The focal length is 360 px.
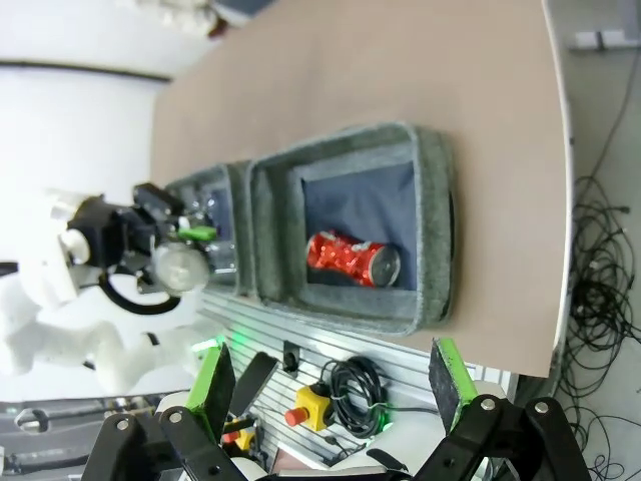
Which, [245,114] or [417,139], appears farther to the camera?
[245,114]

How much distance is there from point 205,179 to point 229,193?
180 millimetres

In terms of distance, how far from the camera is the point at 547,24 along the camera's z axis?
0.923ft

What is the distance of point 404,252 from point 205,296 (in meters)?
0.895

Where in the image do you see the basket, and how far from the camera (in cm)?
(436,231), 35.4 cm

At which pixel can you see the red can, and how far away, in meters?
[352, 257], 0.438 meters

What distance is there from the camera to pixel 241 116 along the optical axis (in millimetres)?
704

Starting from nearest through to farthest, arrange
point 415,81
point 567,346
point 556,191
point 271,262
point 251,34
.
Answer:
1. point 556,191
2. point 415,81
3. point 271,262
4. point 251,34
5. point 567,346

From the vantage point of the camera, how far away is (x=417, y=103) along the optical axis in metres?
0.412

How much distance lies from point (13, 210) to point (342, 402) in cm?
149.4

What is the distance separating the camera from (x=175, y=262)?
355mm

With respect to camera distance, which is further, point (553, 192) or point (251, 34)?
point (251, 34)

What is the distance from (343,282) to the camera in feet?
1.678

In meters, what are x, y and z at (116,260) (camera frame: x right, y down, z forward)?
(-0.243, 0.014, 0.385)

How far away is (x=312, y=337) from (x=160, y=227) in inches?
19.25

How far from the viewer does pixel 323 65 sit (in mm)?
527

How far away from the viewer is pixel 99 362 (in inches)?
34.56

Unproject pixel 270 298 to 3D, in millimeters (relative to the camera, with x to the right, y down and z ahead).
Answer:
(-77, 77, 550)

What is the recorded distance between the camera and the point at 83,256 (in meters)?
0.361
